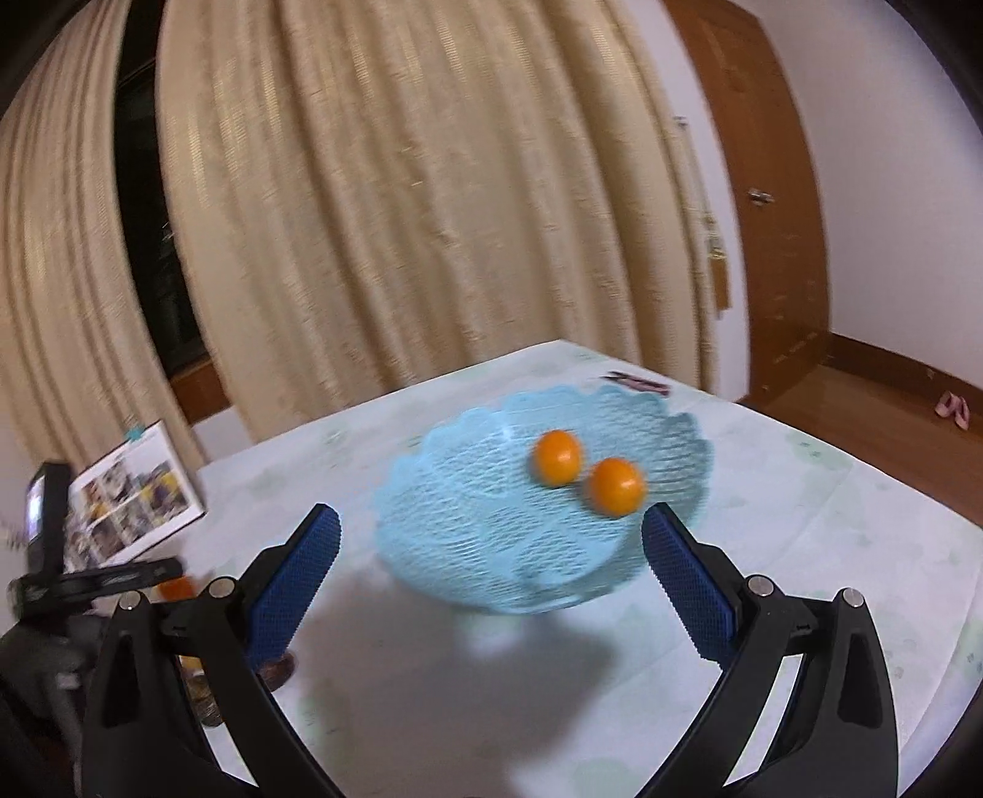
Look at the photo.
> Hey, how wide's the small orange at pixel (558, 455)?
approx. 1.5 inches
> Need depth of the light blue lattice basket at pixel (469, 530) from the camera.
approx. 10.4 inches
